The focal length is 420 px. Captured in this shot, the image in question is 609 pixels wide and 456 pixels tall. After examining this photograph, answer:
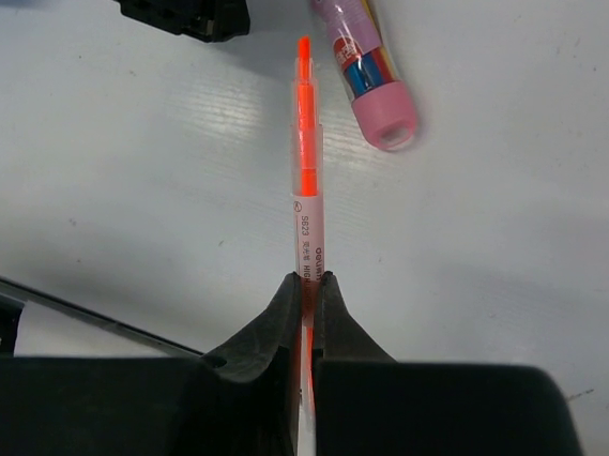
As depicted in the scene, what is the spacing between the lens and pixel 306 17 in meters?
0.346

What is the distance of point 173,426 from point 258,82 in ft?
1.185

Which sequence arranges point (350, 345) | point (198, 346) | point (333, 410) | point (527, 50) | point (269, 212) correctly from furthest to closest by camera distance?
point (198, 346)
point (269, 212)
point (527, 50)
point (350, 345)
point (333, 410)

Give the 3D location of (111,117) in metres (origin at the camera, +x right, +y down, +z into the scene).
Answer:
(-0.183, -0.105, 0.408)

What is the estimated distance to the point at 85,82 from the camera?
1.351 ft

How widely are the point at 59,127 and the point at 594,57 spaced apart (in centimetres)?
47.2

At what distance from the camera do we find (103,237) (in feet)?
1.396

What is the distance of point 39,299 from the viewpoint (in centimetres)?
45.6

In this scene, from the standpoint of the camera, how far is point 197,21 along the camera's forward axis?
27.2cm

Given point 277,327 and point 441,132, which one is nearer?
point 277,327

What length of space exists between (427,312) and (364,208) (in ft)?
0.332

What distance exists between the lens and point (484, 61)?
0.311 meters

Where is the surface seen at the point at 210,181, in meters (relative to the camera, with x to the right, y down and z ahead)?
(-0.085, -0.042, 0.386)

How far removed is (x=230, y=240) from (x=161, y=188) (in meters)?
0.084

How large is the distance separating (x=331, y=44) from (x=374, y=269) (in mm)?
180

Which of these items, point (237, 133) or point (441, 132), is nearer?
point (441, 132)

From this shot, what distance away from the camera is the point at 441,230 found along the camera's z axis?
0.334m

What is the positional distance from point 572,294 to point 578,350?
0.148ft

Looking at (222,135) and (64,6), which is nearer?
(222,135)

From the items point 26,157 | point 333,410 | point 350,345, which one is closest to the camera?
point 333,410

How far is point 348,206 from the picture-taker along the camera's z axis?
353mm

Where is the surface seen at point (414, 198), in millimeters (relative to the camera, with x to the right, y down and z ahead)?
(89, -24, 337)

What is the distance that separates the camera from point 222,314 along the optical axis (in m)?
0.398
